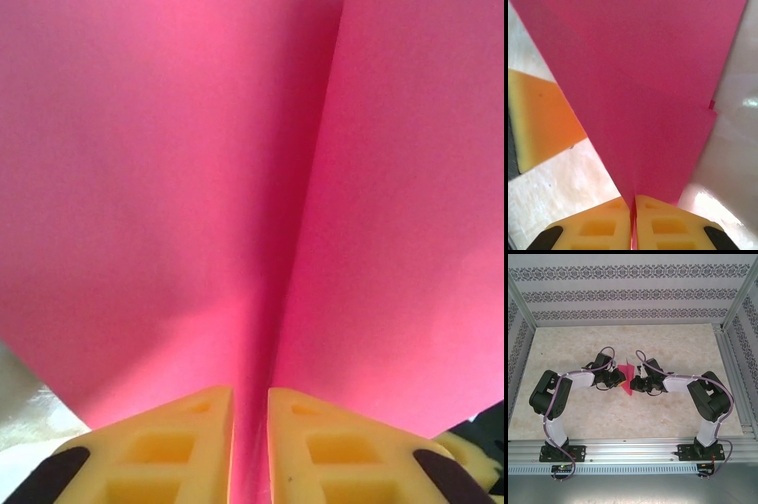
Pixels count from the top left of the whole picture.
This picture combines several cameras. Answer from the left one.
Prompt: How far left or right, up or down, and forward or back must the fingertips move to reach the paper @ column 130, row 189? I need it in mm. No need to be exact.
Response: left: 23 millimetres, up: 49 millimetres and forward: 7 millimetres

